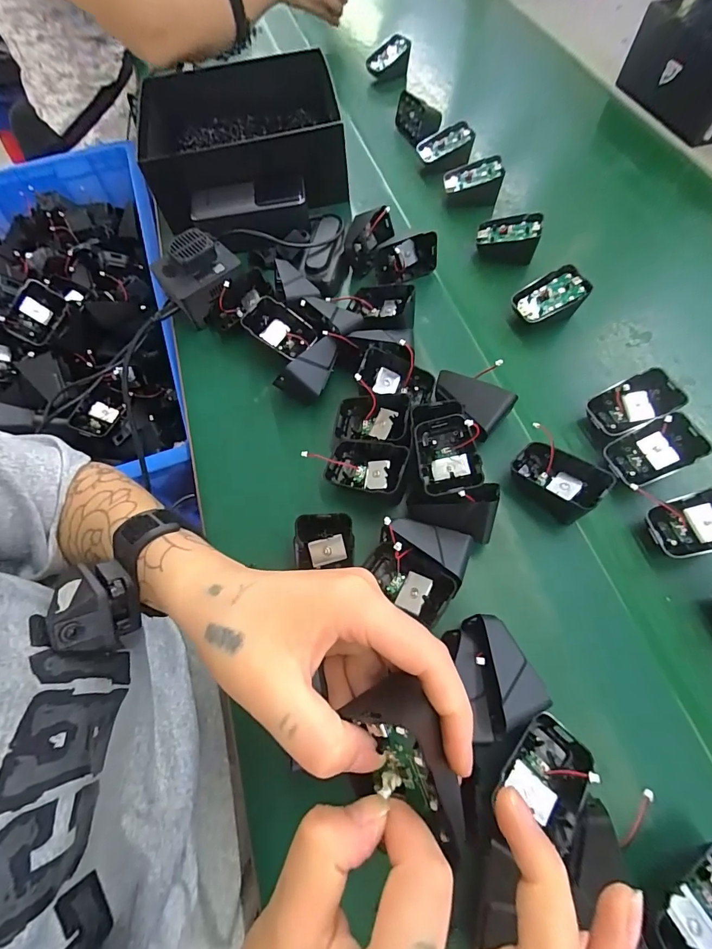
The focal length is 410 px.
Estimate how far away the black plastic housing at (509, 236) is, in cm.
47.3
